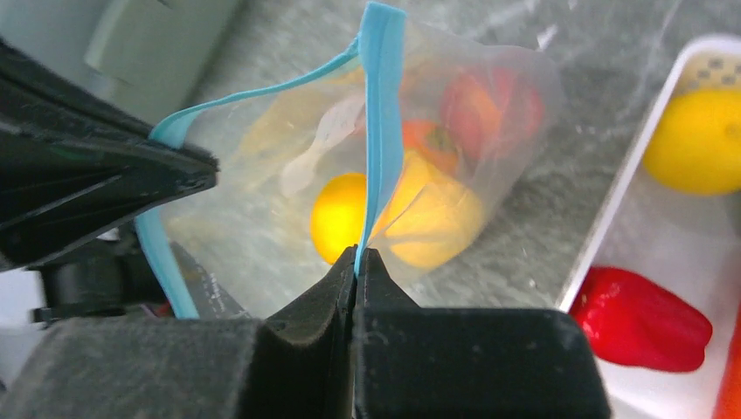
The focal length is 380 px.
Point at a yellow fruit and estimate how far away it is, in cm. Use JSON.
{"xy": [695, 140], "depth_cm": 24.8}
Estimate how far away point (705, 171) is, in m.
0.25
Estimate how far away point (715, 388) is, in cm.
29.1
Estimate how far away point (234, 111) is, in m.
0.47
